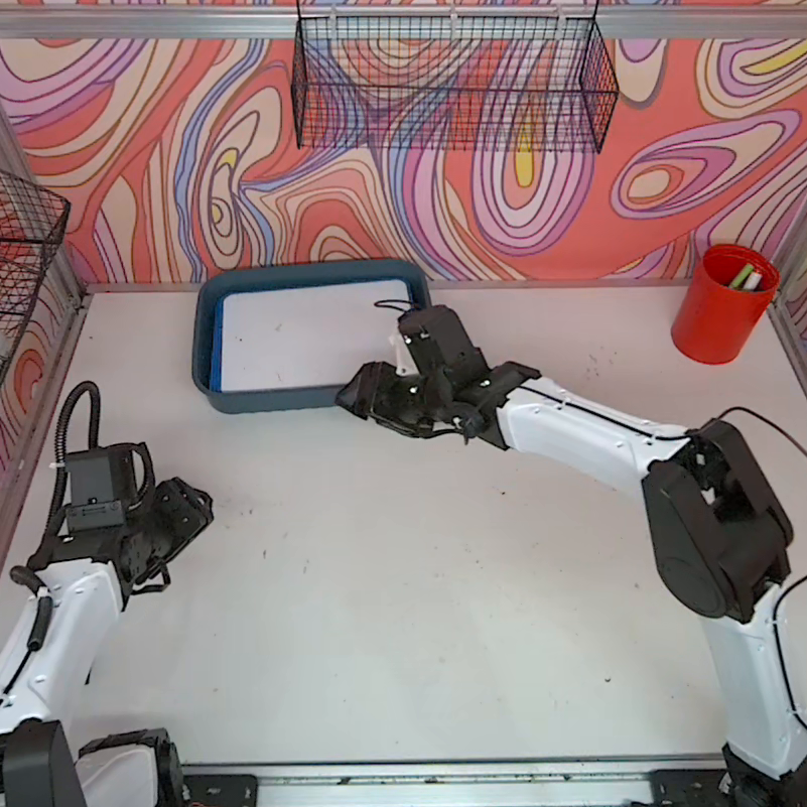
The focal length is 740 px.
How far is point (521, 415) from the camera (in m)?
0.68
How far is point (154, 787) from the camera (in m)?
0.65
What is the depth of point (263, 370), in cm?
106.7
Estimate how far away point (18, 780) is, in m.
0.41
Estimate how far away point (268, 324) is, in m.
1.12
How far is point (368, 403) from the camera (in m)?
0.84
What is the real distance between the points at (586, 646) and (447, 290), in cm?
60.8
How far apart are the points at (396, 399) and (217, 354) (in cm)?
36.5
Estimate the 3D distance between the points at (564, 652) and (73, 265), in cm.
94.6
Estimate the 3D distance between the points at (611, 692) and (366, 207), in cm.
75.0
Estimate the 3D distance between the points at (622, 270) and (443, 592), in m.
0.64
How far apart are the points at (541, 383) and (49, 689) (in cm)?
46.7
